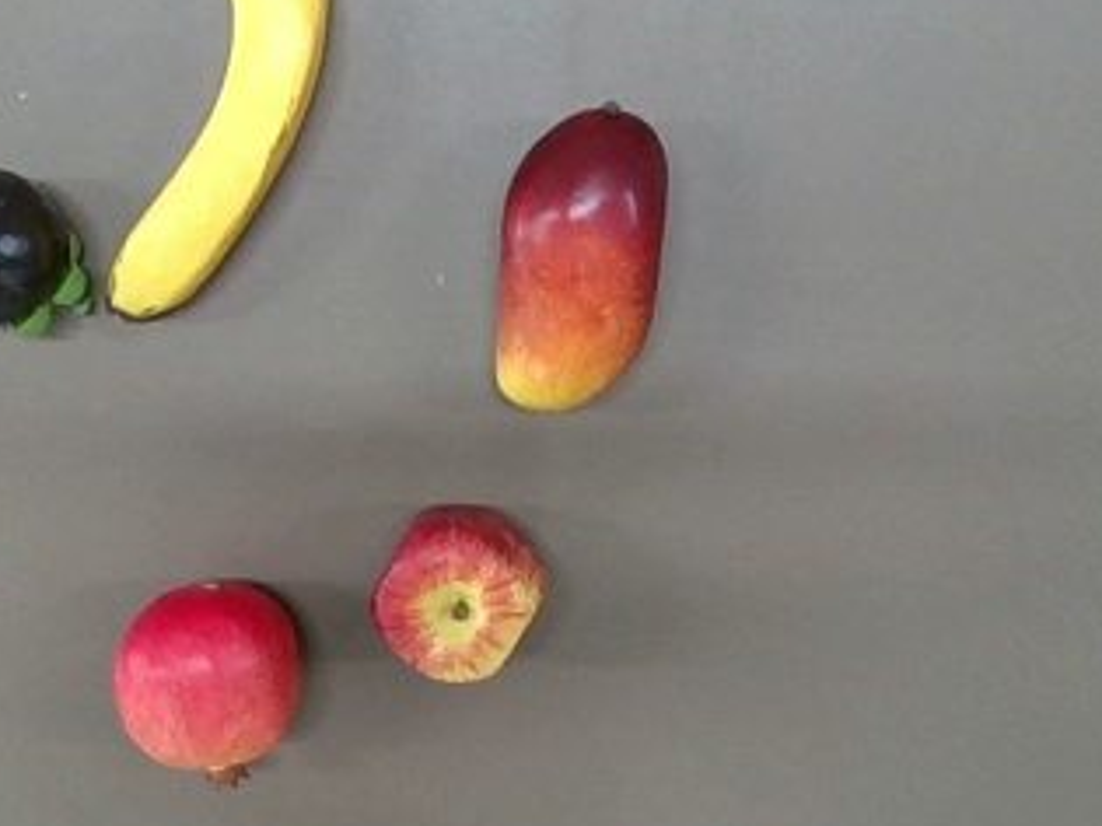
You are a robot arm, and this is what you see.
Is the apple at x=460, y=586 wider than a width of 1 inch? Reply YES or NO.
YES

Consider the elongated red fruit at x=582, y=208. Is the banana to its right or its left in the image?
left

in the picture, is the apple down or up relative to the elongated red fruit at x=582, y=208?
down

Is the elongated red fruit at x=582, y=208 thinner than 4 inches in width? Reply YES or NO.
YES

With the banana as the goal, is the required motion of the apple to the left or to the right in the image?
left

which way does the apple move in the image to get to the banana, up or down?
up

